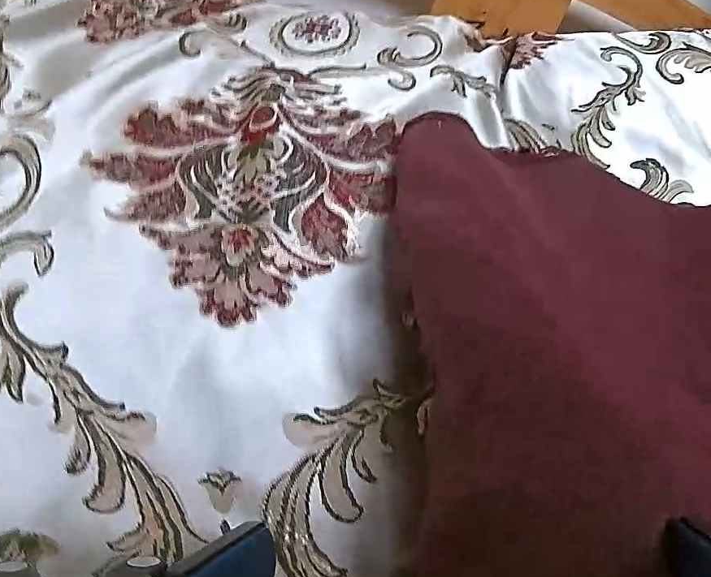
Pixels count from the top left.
Query: Estimate the real-world distance between the point at [701, 132] and the point at [168, 264].
Result: roughly 35.1 centimetres
Query: Let me know the depth of the point at [701, 132].
Result: roughly 36.6 centimetres
Query: Depth-wise, which is further back, the point at [443, 37] or the point at [401, 468]?
Result: the point at [443, 37]
Query: Check whether the distance from the camera to the point at [175, 312] is below 56 centimetres. Answer yes or no.
Result: yes
Query: Quick one: depth of the point at [404, 447]?
Result: roughly 21.0 centimetres
Query: Find the real distance, not the image one, between the point at [404, 447] and the point at [443, 37].
Result: roughly 35.3 centimetres
